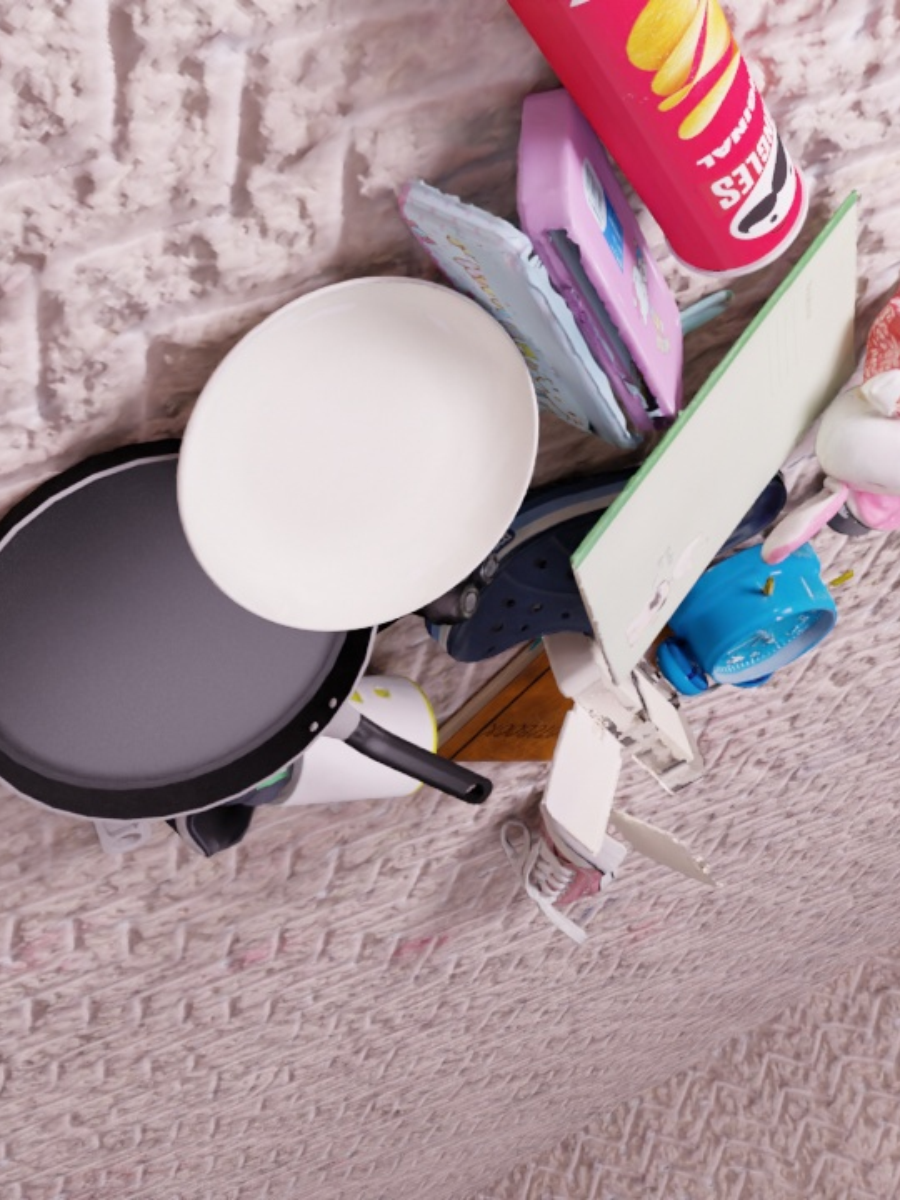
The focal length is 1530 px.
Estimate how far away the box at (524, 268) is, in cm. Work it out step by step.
Edge pixels: (437, 188), (621, 447)
Real size parallel to the image plane ≈ 15.1 cm
Apparent size = √((621 − 437)² + (447 − 188)²) = 318 px
Distance from the camera = focal length × real size ÷ apparent size = 1530 × 15.1 ÷ 318 = 72.7 cm
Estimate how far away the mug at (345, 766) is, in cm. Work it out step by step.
Edge pixels: (403, 677), (290, 807)
Real size parallel to the image plane ≈ 11.3 cm
Apparent size = √((403 − 290)² + (807 − 677)²) = 172 px
Distance from the camera = focal length × real size ÷ apparent size = 1530 × 11.3 ÷ 172 = 100.5 cm
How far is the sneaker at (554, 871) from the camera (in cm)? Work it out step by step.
Edge pixels: (500, 825), (607, 884)
Real size parallel to the image plane ≈ 11.0 cm
Apparent size = √((607 − 500)² + (884 − 825)²) = 122 px
Distance from the camera = focal length × real size ÷ apparent size = 1530 × 11.0 ÷ 122 = 138.0 cm
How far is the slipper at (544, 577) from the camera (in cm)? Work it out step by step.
Edge pixels: (461, 662), (781, 476)
Real size parallel to the image plane ≈ 23.0 cm
Apparent size = √((781 − 461)² + (662 − 476)²) = 370 px
Distance from the camera = focal length × real size ÷ apparent size = 1530 × 23.0 ÷ 370 = 95.1 cm
